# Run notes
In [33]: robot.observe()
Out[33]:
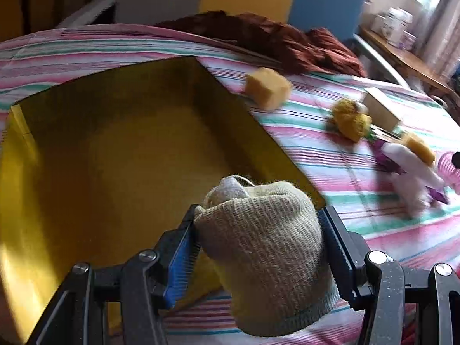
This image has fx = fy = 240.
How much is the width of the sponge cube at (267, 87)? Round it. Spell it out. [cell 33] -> seven centimetres
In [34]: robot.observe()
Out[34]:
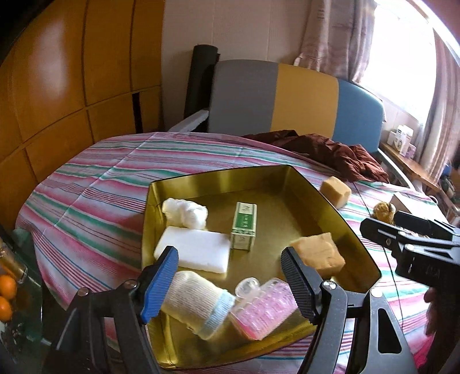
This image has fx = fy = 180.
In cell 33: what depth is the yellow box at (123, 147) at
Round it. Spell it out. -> twenty-four centimetres
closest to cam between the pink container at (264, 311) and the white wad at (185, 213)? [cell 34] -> the pink container
